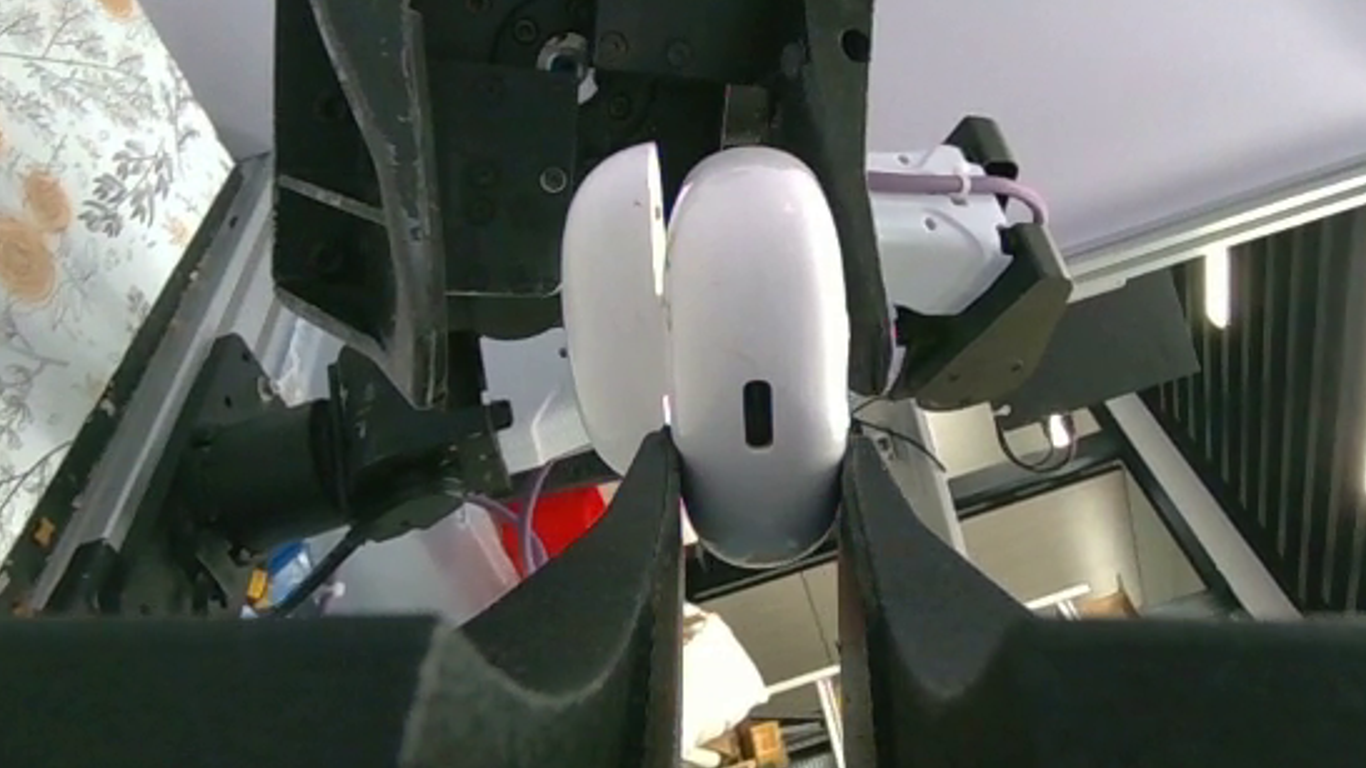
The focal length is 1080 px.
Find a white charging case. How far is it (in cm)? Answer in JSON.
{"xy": [756, 308], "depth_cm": 12.7}
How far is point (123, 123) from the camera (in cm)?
54.8
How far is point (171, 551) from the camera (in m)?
0.46
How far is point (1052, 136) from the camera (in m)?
0.87
